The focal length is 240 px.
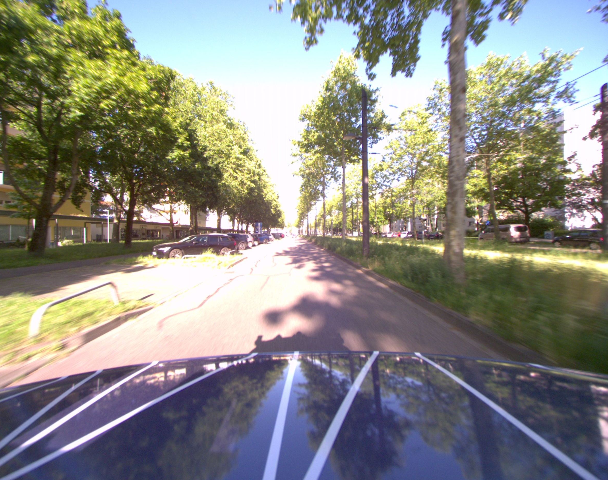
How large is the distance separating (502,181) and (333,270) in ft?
88.4

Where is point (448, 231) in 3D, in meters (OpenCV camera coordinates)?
(3.22, -0.19, 5.36)

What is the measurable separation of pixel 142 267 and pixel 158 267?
687 mm

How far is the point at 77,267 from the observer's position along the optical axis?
32.4ft

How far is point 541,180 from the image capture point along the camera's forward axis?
24.0 metres

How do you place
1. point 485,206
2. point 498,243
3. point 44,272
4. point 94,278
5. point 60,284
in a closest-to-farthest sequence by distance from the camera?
1. point 60,284
2. point 94,278
3. point 44,272
4. point 498,243
5. point 485,206

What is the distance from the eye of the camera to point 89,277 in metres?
7.94

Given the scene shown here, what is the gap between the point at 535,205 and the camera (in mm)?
24690

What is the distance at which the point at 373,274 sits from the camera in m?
8.19

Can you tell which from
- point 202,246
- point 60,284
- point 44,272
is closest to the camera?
point 60,284

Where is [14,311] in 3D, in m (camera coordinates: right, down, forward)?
(-5.66, 1.40, 4.45)

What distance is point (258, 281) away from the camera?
8316 millimetres

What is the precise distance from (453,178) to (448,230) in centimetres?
116

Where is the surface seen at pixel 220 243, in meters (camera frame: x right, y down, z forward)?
(-5.07, 0.22, 14.14)

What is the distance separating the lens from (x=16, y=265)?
28.8 feet

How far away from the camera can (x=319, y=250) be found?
21.0 m

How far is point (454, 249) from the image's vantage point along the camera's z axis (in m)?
5.20

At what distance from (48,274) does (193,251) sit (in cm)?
563

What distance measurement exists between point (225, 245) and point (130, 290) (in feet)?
25.9

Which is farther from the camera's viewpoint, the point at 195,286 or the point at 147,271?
the point at 147,271

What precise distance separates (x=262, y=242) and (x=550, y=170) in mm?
31258

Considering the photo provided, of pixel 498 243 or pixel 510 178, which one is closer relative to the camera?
pixel 498 243

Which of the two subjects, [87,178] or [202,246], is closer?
[202,246]
